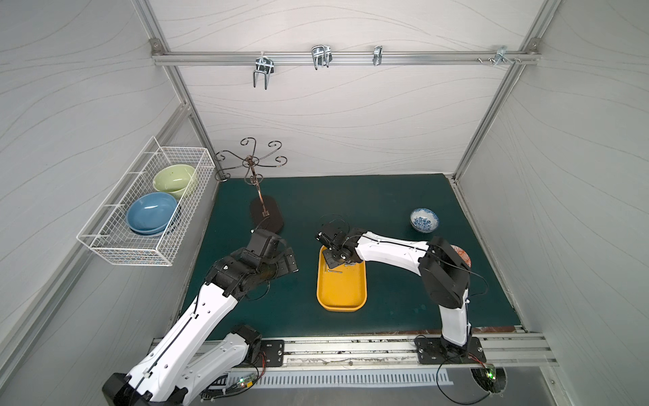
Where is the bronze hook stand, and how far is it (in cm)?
(266, 214), 107.2 cm
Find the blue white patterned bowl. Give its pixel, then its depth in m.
(425, 220), 1.059 m
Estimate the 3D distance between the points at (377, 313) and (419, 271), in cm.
41.7
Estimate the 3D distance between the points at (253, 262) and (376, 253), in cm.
28.5
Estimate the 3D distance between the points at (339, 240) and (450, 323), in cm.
33.9
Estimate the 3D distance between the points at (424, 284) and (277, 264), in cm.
36.9
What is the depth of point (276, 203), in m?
1.104
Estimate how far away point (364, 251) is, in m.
0.620
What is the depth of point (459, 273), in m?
0.523
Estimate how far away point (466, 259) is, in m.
0.909
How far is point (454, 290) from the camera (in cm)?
49.9
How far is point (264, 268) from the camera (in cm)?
58.4
